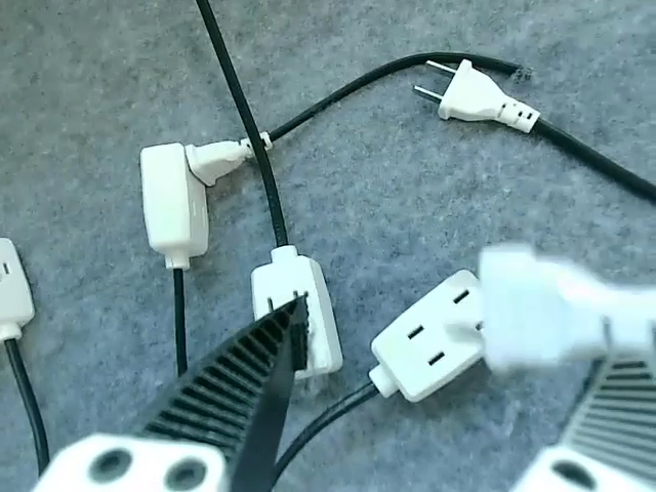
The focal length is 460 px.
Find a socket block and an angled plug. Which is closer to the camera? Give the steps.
Socket block: at (431, 350), depth ≈ 18.0 cm
Angled plug: at (220, 156), depth ≈ 23.0 cm
Comparison: 18.0 < 23.0
Closer: socket block
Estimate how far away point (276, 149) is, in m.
0.253
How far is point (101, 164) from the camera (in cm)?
28.3
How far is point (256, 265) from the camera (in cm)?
24.0
